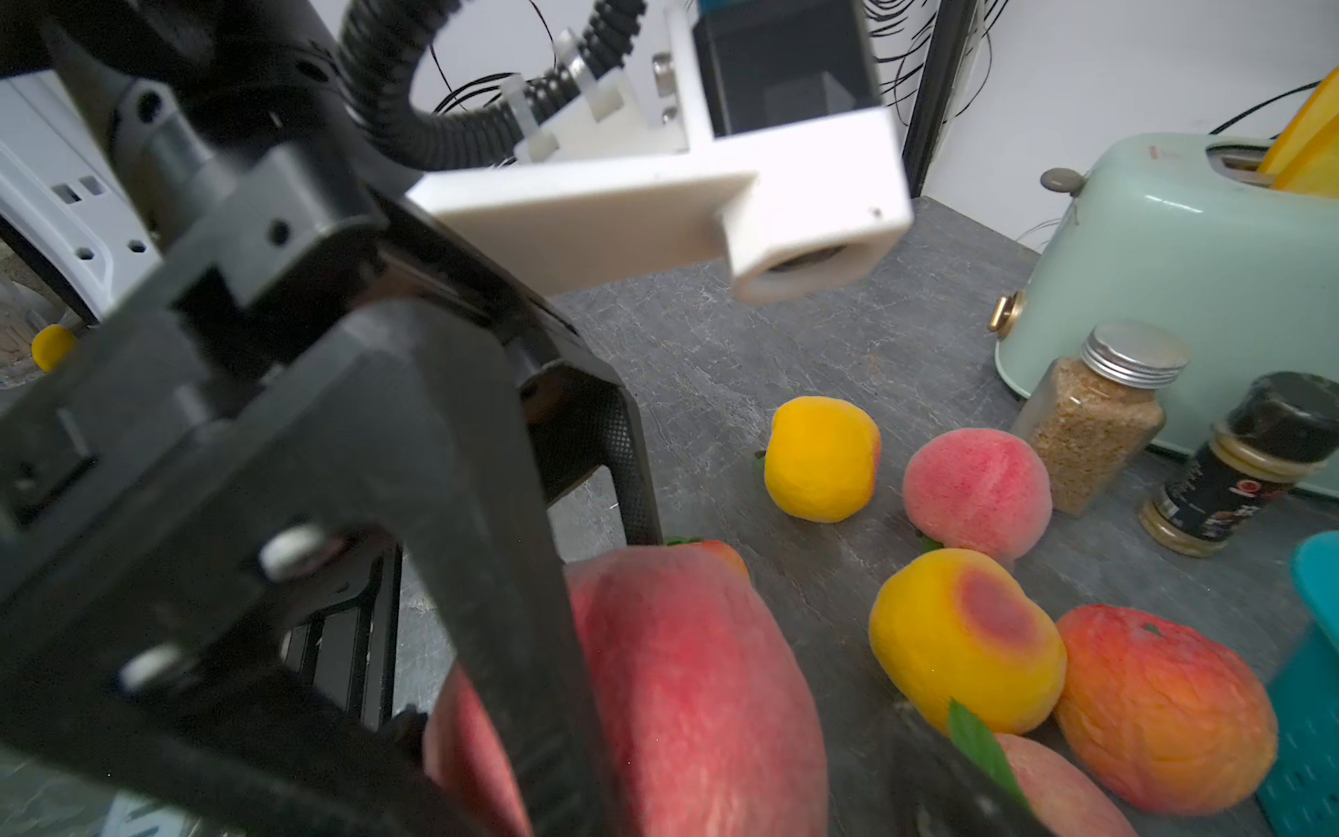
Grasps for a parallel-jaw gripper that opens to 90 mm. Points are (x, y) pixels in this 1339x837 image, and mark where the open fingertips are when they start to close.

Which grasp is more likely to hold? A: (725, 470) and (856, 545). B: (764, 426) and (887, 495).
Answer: B

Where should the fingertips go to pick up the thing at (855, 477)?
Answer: [[751, 444], [893, 486]]

